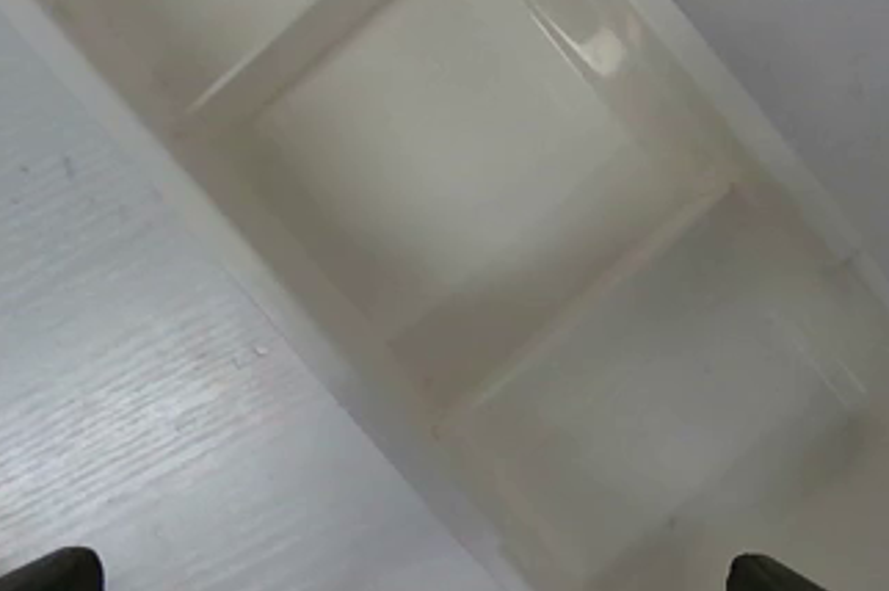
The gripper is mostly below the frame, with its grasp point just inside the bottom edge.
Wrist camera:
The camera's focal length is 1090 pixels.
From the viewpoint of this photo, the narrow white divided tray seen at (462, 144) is 10 in away.
